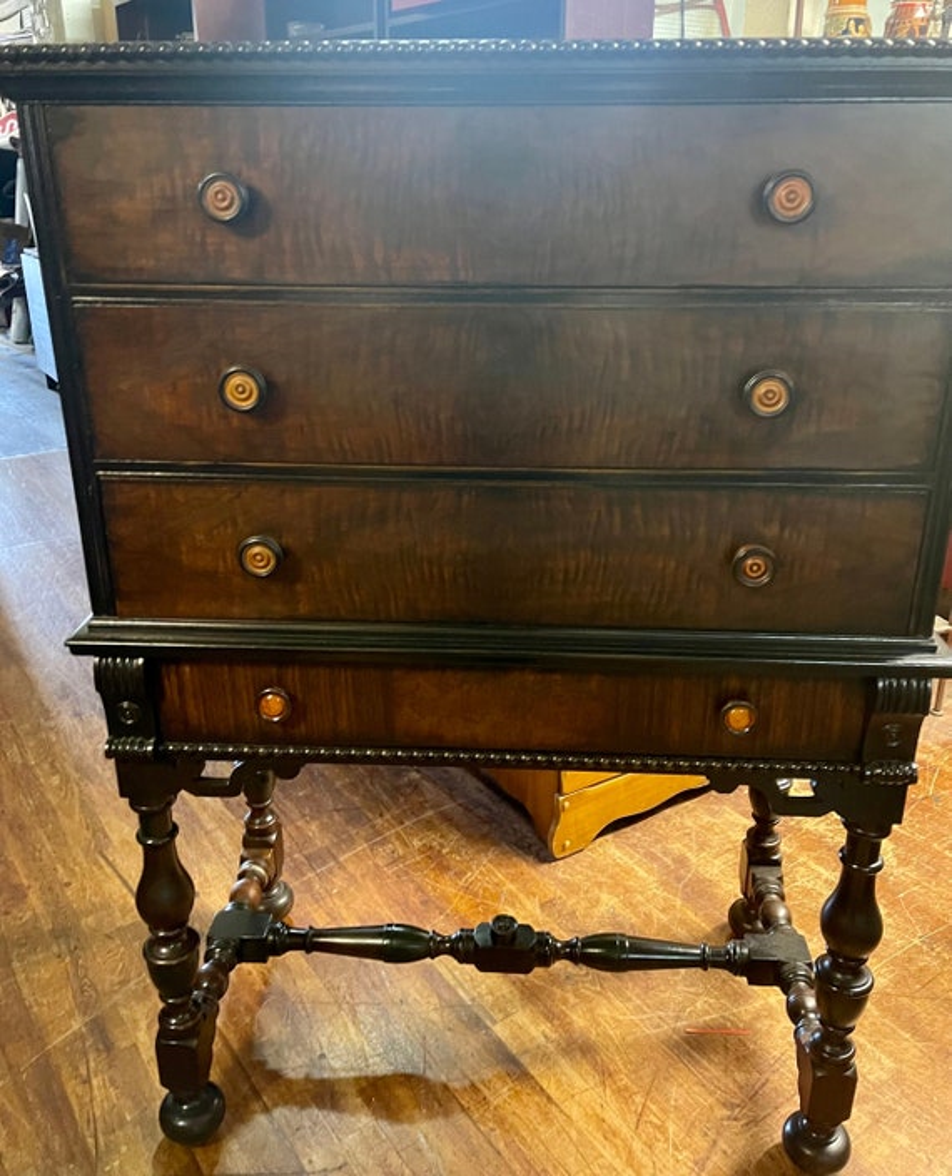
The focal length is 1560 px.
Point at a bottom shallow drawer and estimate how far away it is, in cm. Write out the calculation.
Pixel: (510, 712)
Edge pixels: (164, 702), (860, 717)
Span in pixels = sqrt((860 - 164)^2 + (717 - 702)^2) = 696 px
Actual span: about 70.8 cm
Depth = focal length * actual span / span in pixels = 1560 * 70.8 / 696 = 158.7 cm
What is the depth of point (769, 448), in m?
1.463
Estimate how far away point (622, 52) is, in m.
1.337
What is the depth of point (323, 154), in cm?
140.1
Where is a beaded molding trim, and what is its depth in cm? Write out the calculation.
Pixel: (513, 757)
Edge pixels: (106, 750), (914, 770)
Span in pixels = sqrt((914 - 106)^2 + (770 - 750)^2) = 808 px
Actual span: about 83.1 cm
Depth = focal length * actual span / span in pixels = 1560 * 83.1 / 808 = 160.4 cm
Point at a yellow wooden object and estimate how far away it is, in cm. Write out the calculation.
Pixel: (587, 800)
Edge pixels: (505, 790), (705, 785)
Span in pixels = sqrt((705 - 505)^2 + (790 - 785)^2) = 200 px
Actual span: about 29.7 cm
Depth = focal length * actual span / span in pixels = 1560 * 29.7 / 200 = 231.7 cm
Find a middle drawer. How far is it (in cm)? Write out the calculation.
Pixel: (511, 555)
Edge pixels: (111, 542), (912, 562)
Span in pixels = sqrt((912 - 111)^2 + (562 - 542)^2) = 801 px
Actual span: about 78.1 cm
Depth = focal length * actual span / span in pixels = 1560 * 78.1 / 801 = 152.1 cm
